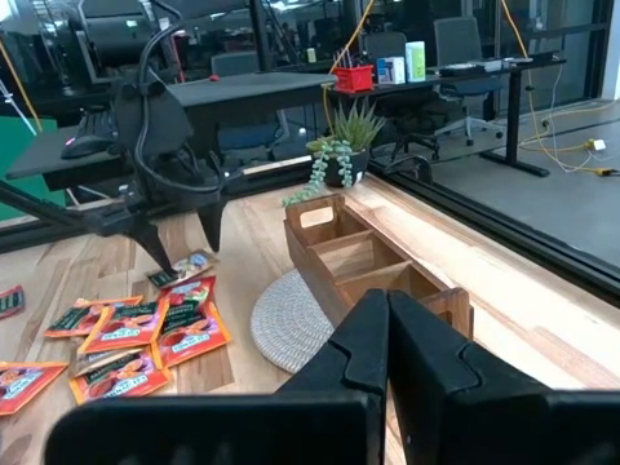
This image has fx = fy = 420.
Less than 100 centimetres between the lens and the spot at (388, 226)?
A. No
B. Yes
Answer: B. Yes
